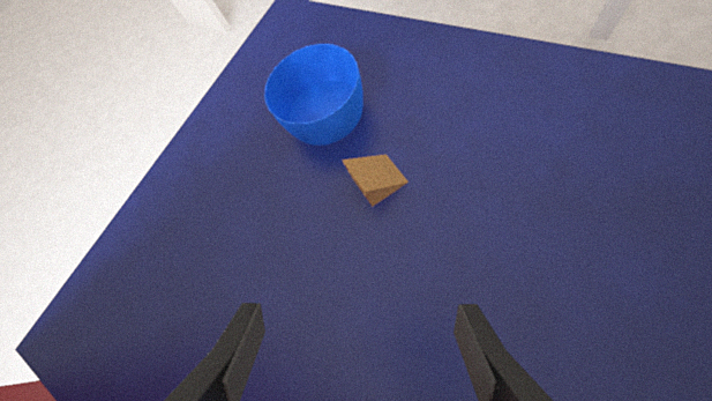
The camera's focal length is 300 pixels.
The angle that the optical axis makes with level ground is 64°.
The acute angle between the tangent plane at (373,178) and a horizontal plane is 41°.
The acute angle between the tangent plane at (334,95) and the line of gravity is 90°.
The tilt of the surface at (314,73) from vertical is 11°.
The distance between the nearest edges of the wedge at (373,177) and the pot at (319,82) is 55 millimetres.
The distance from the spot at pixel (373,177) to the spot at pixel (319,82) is 211 millimetres.
